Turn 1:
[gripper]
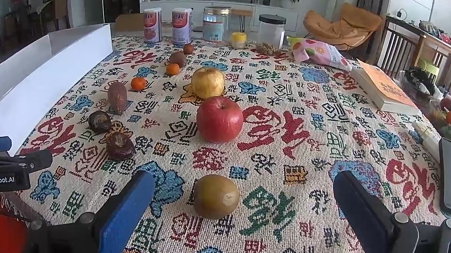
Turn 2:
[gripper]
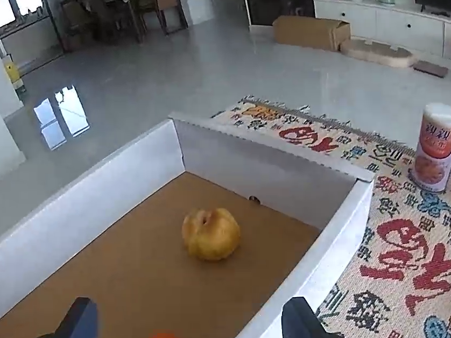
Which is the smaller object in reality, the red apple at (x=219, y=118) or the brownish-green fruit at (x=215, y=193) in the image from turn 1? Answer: The brownish-green fruit.
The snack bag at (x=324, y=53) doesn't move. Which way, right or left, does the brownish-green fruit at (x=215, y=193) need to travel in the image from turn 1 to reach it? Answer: Right.
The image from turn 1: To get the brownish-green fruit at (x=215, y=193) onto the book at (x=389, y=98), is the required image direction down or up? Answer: Up.
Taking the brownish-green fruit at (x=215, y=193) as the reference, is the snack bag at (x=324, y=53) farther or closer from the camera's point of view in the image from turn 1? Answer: Farther.
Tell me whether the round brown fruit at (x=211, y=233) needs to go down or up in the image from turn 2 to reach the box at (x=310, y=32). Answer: Up.
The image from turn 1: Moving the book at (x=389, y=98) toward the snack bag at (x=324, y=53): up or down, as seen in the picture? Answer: Up.
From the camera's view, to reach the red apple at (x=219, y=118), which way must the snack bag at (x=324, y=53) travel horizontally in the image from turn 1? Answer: Left.
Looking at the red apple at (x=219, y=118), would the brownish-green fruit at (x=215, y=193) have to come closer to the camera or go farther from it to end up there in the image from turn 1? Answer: Farther.
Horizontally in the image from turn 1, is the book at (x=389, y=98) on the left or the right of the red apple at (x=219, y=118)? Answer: Right.
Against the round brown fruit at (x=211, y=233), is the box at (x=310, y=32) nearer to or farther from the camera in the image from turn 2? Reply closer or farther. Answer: Farther.
